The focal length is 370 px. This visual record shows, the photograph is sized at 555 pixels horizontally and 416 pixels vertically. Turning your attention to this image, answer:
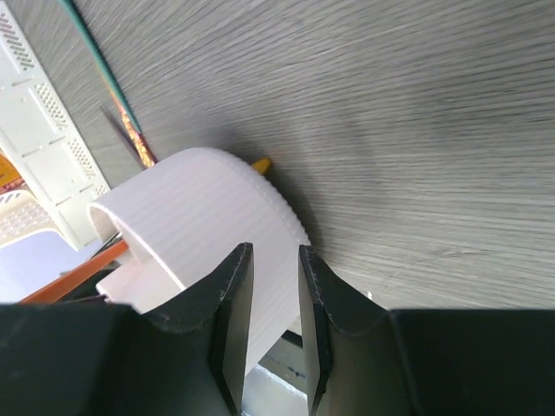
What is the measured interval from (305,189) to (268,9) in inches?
4.06

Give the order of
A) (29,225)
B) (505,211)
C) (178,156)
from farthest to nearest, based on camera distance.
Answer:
(29,225)
(178,156)
(505,211)

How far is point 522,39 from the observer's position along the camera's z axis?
0.361 feet

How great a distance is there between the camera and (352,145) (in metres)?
0.182

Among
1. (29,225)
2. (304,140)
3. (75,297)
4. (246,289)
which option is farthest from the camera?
(29,225)

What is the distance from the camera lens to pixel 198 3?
19.8cm

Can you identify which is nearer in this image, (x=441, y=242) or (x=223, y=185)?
(x=441, y=242)

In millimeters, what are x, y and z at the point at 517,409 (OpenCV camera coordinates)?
(19, 16, 29)

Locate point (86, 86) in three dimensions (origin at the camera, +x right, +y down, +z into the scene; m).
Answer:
(-0.202, -0.129, 0.387)

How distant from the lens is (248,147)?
0.805ft

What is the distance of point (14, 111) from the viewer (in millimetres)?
447

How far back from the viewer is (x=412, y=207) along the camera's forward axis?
0.584ft

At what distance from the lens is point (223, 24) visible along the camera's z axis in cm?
19.5

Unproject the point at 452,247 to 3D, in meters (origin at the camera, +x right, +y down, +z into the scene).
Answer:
(0.084, 0.019, 0.175)

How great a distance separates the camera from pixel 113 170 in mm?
498

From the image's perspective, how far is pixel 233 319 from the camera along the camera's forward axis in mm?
87

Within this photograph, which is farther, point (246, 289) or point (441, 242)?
point (441, 242)

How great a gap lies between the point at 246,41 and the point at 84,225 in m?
0.469

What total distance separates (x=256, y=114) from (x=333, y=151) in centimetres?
5.6

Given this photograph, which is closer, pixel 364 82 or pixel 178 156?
pixel 364 82

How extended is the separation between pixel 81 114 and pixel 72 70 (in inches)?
3.12

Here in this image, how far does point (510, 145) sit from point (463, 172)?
2.2 centimetres

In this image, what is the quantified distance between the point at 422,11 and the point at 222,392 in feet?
0.433
